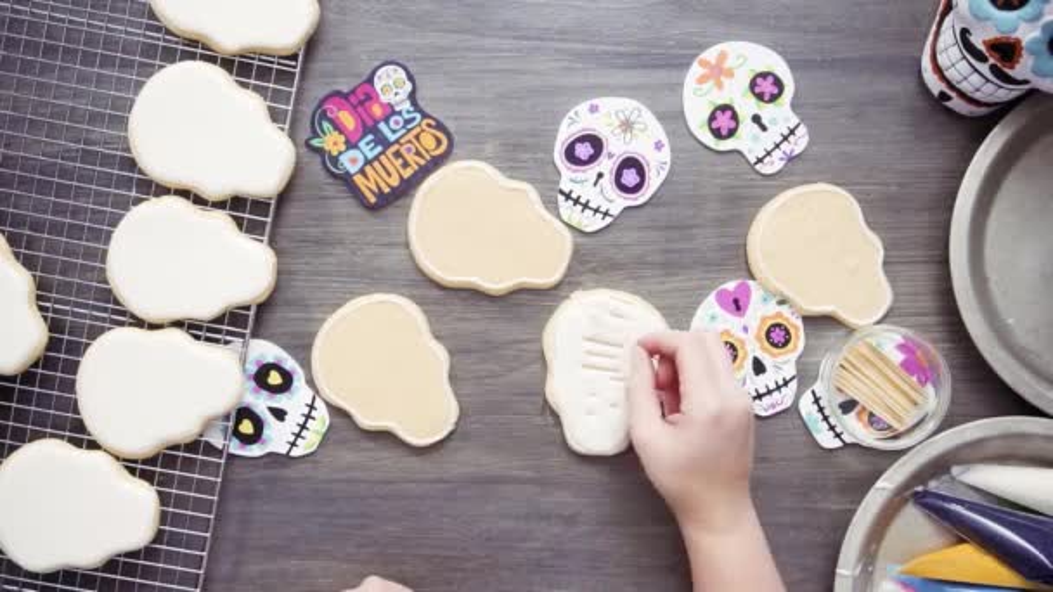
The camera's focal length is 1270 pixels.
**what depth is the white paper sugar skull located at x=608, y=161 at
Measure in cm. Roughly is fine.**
72 cm

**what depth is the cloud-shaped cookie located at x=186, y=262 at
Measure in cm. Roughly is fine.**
69 cm

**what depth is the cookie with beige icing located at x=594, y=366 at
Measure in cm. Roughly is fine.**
71 cm

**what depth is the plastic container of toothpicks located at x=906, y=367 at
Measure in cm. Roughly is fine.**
72 cm

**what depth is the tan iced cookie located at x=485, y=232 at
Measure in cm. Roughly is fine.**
72 cm

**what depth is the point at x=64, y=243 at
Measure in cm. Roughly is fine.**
71 cm

